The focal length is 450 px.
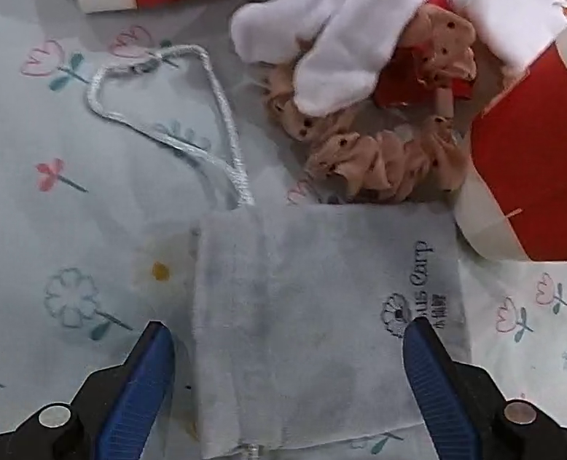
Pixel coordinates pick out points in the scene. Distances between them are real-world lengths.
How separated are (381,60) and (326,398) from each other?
10.5 cm

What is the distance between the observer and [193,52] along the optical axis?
0.461 feet

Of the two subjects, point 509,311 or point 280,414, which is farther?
point 509,311

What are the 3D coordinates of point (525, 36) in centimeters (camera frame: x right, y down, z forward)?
(9.8, -7.7, 15.0)

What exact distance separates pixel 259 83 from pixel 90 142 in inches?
2.33

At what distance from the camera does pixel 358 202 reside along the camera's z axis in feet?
0.49

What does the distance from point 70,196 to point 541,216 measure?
148mm

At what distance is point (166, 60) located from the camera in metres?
0.14

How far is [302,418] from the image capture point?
125 mm

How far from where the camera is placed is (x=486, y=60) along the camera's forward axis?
0.16 meters

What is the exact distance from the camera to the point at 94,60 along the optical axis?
129 mm

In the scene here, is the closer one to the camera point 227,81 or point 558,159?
point 558,159

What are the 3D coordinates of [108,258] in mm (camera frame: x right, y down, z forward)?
(-50, 8, 122)

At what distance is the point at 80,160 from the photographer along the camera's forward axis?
124 millimetres

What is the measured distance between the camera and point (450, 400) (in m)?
0.09

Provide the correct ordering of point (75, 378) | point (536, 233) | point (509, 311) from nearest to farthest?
1. point (75, 378)
2. point (536, 233)
3. point (509, 311)

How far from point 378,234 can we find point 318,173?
0.096 ft

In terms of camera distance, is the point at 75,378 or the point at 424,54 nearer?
the point at 75,378

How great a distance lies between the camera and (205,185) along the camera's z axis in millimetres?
135

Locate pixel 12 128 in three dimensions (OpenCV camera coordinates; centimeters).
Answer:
(-8.3, -3.0, 11.8)

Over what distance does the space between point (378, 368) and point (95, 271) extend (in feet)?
0.30

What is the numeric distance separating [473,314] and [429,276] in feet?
0.09

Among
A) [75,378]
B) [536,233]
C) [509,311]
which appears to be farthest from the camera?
[509,311]
